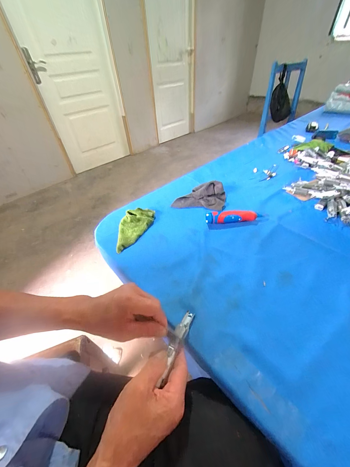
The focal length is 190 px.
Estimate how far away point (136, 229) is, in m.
0.48
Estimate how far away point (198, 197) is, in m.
0.56
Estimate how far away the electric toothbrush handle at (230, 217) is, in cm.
50.5
